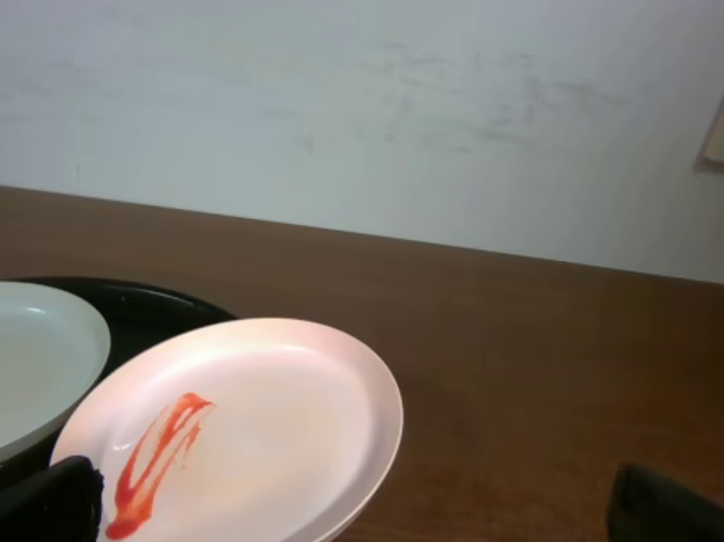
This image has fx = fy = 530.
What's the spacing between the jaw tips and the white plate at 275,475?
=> approx 20.0 cm
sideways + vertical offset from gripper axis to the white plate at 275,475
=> 4.1 cm left / 13.4 cm down
